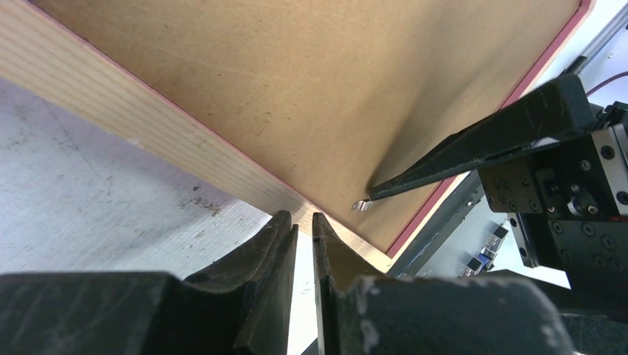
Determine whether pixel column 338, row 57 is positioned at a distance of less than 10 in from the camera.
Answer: Yes.
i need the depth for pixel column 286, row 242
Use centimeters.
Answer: Approximately 12.0 cm.
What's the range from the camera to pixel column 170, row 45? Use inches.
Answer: Approximately 3.6 in.
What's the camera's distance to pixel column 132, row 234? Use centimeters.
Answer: Approximately 12.5 cm.
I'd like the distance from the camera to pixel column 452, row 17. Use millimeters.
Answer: Approximately 176 mm.
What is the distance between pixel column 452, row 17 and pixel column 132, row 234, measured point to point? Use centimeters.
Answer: Approximately 19.2 cm.
